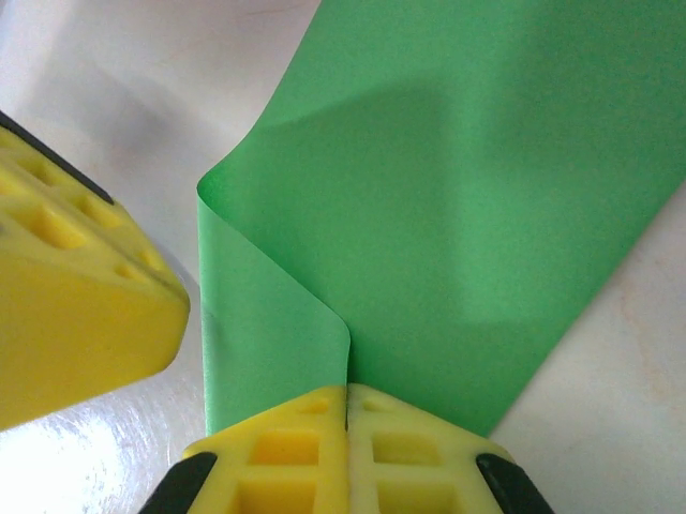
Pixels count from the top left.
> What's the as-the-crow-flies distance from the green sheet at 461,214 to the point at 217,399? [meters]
Roughly 0.083m.
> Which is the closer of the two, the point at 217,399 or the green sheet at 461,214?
I'd say the green sheet at 461,214.
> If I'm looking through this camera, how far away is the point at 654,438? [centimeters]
It's about 6.8cm away.
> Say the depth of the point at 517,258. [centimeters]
8.3cm.
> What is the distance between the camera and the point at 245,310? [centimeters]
The point at 245,310 sits about 11.7cm away.
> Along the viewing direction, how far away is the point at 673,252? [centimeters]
The depth is 7.0cm.
